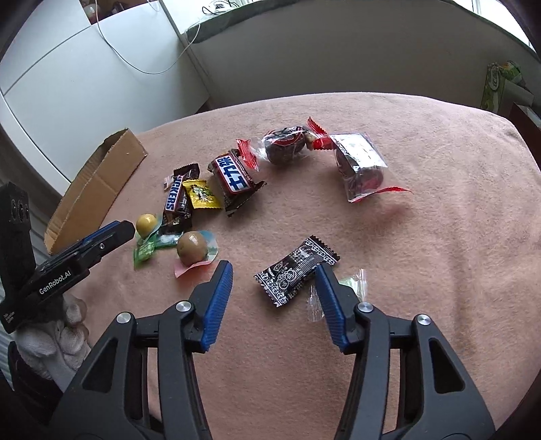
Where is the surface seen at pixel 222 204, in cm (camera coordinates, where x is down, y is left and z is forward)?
(-0.9, 4.6, 19.0)

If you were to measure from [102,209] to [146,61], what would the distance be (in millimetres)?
521

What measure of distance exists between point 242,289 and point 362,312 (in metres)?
0.090

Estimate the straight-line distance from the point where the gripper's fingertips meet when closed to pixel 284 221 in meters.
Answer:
0.046

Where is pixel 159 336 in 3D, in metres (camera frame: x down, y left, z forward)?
(0.043, 0.040, 0.057)

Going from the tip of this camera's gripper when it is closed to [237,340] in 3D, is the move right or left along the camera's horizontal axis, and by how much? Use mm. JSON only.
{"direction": "left", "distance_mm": 24}

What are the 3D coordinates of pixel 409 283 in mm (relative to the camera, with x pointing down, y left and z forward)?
(44, -87, 106)

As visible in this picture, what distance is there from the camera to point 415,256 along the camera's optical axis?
4.48 inches

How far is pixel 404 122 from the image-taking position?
183 millimetres

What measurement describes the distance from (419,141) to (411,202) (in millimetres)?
82

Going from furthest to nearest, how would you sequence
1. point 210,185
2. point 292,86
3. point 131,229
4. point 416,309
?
point 292,86 → point 210,185 → point 131,229 → point 416,309

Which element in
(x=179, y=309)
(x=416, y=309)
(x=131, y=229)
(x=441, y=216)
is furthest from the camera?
(x=131, y=229)

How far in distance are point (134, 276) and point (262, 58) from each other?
2.352ft

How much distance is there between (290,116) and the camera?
0.242m

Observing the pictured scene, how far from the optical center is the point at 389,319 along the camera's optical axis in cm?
6.9

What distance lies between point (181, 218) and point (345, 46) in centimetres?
66.2

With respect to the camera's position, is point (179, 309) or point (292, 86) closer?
point (179, 309)

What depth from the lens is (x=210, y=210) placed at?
193 millimetres

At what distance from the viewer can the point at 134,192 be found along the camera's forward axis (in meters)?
0.265

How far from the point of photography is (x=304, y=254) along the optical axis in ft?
0.440

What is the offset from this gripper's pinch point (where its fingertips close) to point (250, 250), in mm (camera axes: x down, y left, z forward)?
(-9, 17, 27)

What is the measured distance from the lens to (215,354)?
11.6cm

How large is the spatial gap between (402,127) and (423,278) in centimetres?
16.1

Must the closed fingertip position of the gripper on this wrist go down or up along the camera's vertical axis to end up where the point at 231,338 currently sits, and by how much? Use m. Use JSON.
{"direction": "down", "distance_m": 0.047}

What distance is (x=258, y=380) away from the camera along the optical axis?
0.100m

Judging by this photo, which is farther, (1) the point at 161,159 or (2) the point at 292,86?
(2) the point at 292,86

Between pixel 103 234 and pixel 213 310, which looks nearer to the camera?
pixel 213 310
